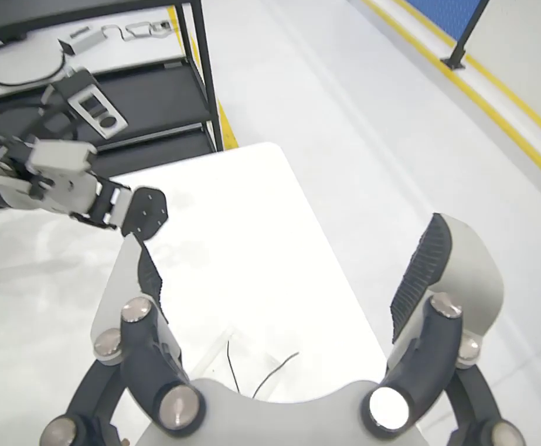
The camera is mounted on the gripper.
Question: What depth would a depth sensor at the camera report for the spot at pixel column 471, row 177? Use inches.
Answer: 50.2 inches

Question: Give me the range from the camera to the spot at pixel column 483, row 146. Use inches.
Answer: 53.9 inches

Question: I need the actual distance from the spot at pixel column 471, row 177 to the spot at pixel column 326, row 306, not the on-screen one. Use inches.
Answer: 50.0 inches

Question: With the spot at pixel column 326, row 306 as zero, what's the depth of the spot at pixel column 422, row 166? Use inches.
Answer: 34.3 inches

